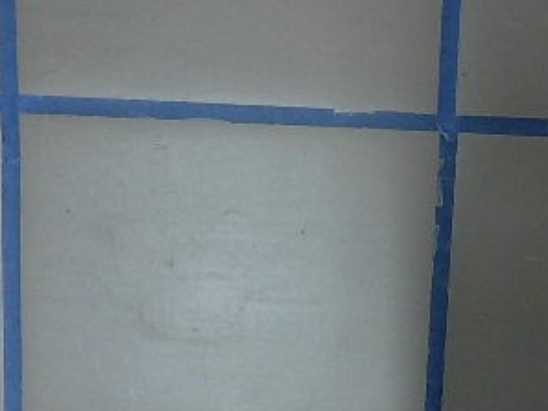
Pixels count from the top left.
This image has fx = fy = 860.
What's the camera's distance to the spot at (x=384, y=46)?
Estimated at 18.2 inches.
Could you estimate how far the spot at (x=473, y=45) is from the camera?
Looks like 18.0 inches.
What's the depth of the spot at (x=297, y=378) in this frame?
I'd estimate 19.6 inches.
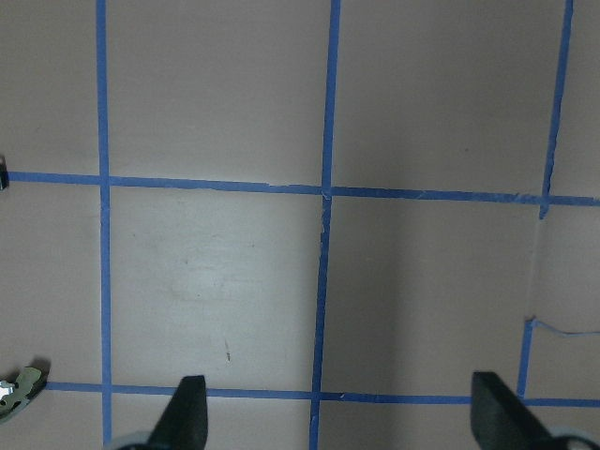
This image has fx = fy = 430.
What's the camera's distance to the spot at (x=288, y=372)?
Estimated at 19.8 inches.
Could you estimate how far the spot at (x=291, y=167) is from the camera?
Looks like 18.5 inches.
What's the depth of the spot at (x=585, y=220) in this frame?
I'd estimate 19.1 inches.
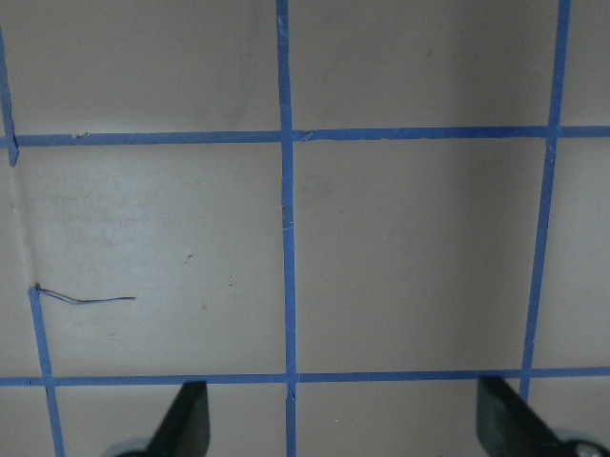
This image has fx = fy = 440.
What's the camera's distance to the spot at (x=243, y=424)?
Estimated at 18.3 inches.
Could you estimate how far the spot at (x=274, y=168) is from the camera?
Looks like 15.9 inches.
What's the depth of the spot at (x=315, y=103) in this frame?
I'd estimate 15.4 inches.
